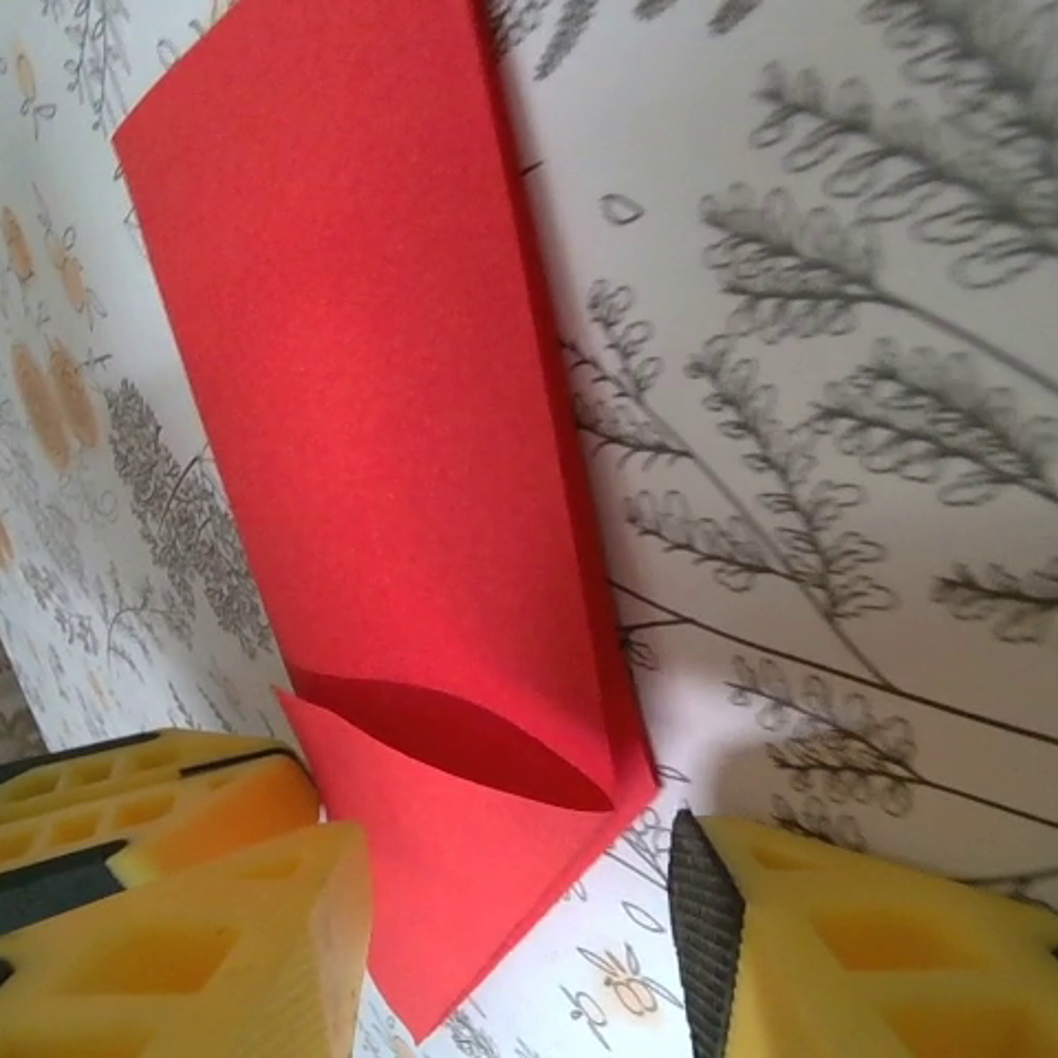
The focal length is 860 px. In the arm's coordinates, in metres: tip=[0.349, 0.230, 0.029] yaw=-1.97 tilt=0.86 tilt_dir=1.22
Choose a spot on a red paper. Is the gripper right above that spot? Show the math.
Red paper: at (320, 166)
Where the gripper would land: (610, 796)
Gap right in the image: about -0.050 m
Gap up in the image: about 0.066 m
Image right, in the arm's axes = (cos(yaw), sin(yaw)) = (cos(-1.97), sin(-1.97)) = (-0.389, -0.921)
Image up, in the arm's axes = (-sin(yaw), cos(yaw)) = (0.921, -0.389)
Move = gap right * image right + gap up * image up = -0.050 * (-0.389, -0.921) + 0.066 * (0.921, -0.389) = (0.080, 0.020) m
Goal = tip + move = (0.349, 0.230) + (0.080, 0.020) = (0.429, 0.250) m
Distance to move = sqrt(0.080^2 + 0.020^2) = 0.082 m
Lined up (within 0.02 m)? 0.082 >= 0.02, so no
